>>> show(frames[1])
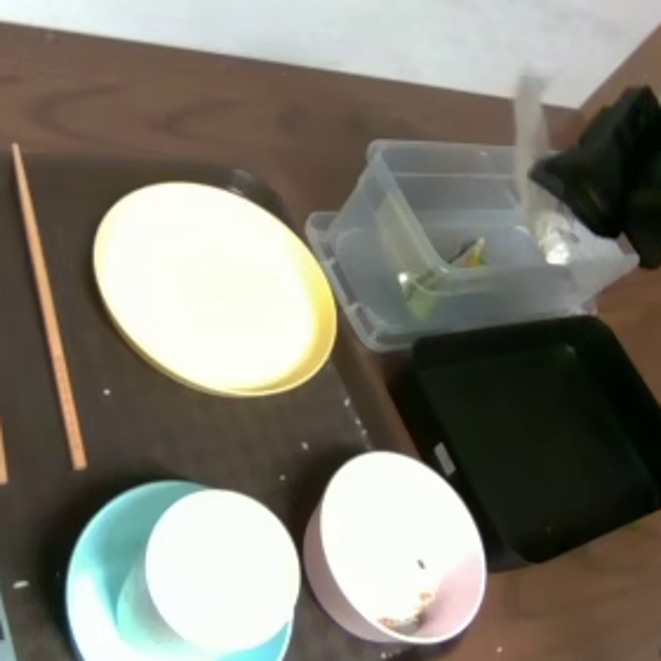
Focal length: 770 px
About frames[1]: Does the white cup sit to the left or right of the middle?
left
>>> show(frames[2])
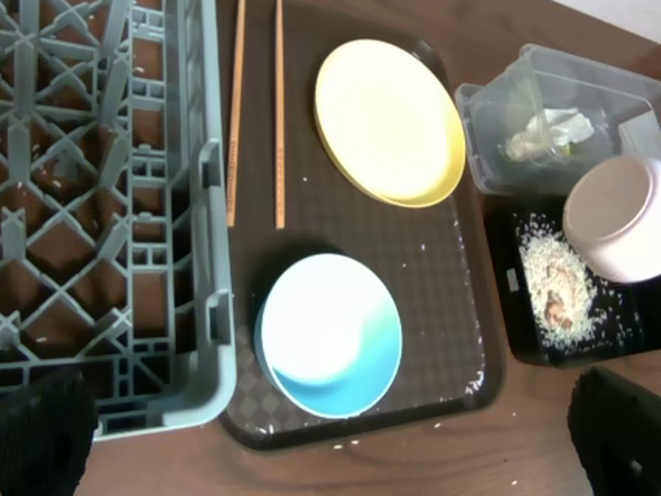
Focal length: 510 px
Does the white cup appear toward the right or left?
right
